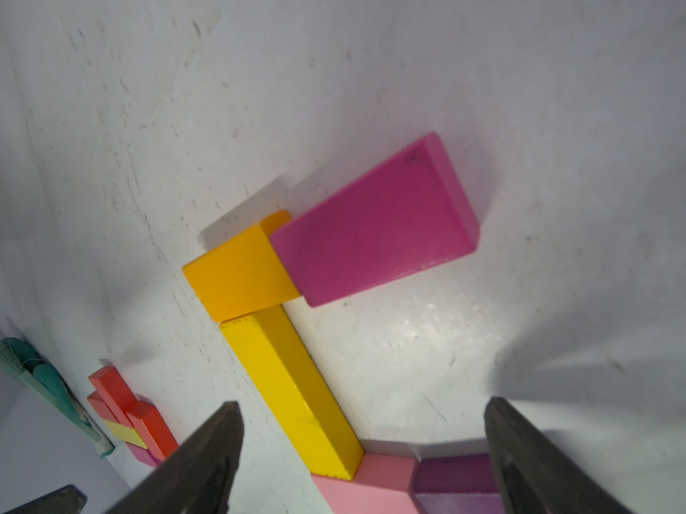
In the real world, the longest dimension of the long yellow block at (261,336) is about 8.9cm.
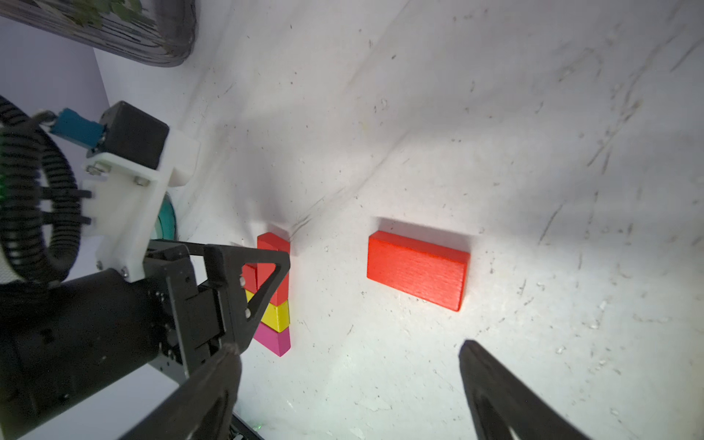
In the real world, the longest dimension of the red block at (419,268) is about 5.8cm.
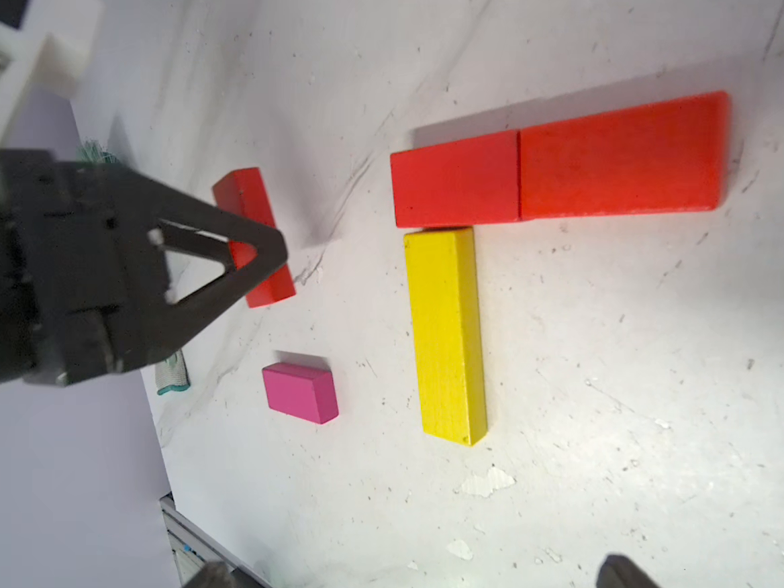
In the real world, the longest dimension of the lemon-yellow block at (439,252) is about 8.9cm.
